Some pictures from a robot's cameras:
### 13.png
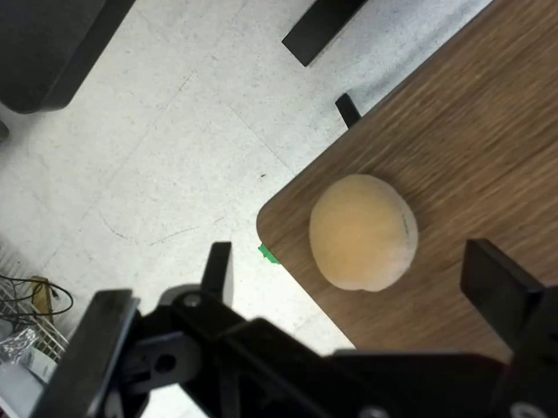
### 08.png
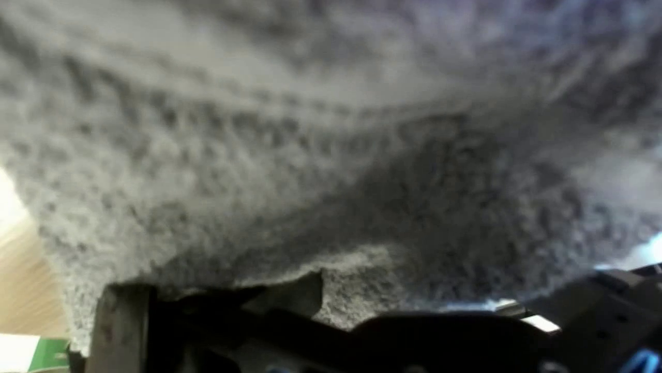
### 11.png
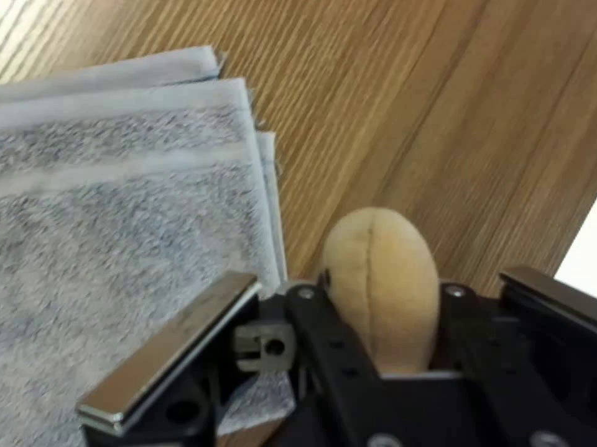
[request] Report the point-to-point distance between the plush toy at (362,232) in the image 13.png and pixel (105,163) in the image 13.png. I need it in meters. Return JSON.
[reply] {"value_m": 1.095}
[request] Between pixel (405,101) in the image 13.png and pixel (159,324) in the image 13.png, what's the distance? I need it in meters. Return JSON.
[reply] {"value_m": 0.143}
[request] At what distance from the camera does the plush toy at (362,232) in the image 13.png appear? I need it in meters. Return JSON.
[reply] {"value_m": 0.178}
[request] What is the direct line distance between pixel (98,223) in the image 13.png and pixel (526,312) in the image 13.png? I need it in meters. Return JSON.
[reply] {"value_m": 1.230}
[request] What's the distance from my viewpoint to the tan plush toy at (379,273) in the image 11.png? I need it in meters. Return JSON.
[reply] {"value_m": 0.127}
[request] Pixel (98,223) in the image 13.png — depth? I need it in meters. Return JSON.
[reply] {"value_m": 1.203}
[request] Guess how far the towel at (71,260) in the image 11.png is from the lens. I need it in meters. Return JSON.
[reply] {"value_m": 0.203}
